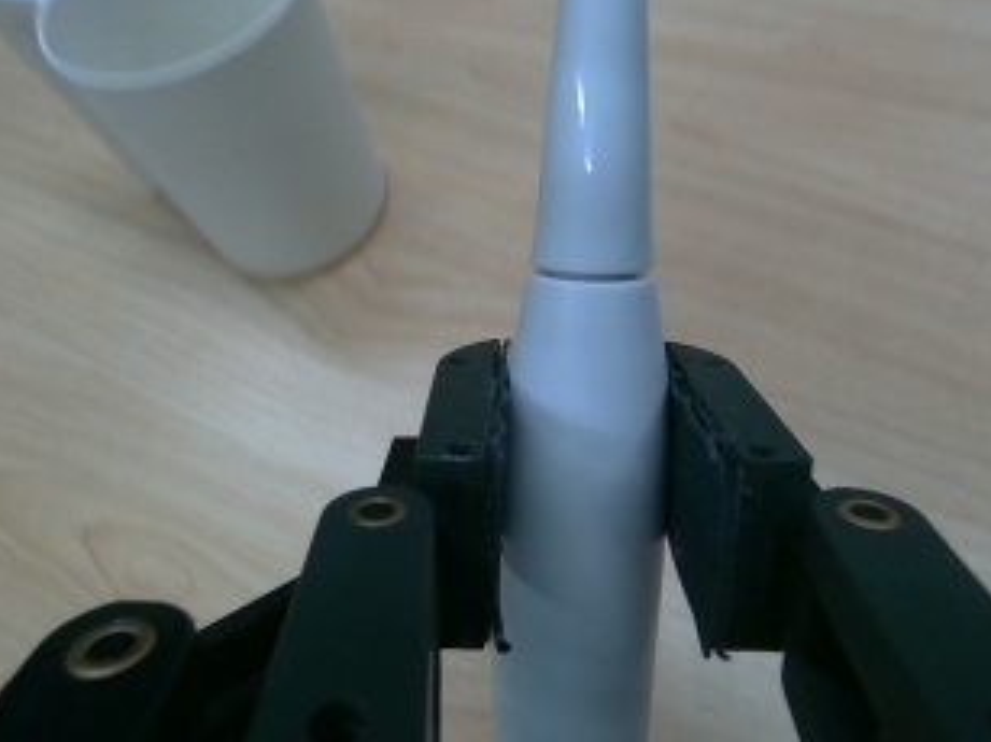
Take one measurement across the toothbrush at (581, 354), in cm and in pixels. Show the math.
Real size: about 2.0 cm
Edges: (508, 352), (663, 358)
Apparent size = sqrt((663 - 508)^2 + (358 - 352)^2) = 155 px
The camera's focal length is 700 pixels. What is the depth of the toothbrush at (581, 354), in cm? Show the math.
Distance from the camera = focal length * real size / apparent size = 700 * 2.0 / 155 = 9.0 cm
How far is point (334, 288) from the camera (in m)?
0.258
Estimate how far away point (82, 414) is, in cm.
24.7
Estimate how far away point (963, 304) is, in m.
0.223
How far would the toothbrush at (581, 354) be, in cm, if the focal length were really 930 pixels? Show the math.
Distance from the camera = focal length * real size / apparent size = 930 * 2.0 / 155 = 12.0 cm
